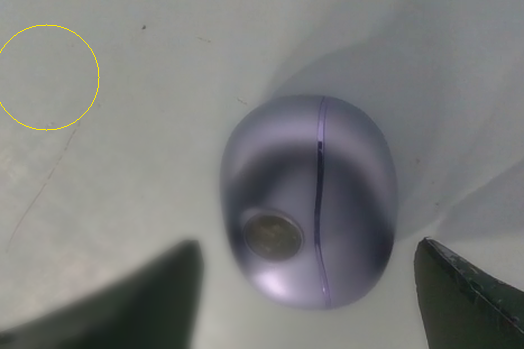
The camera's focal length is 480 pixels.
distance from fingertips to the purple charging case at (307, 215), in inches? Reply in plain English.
approx 1.2 inches

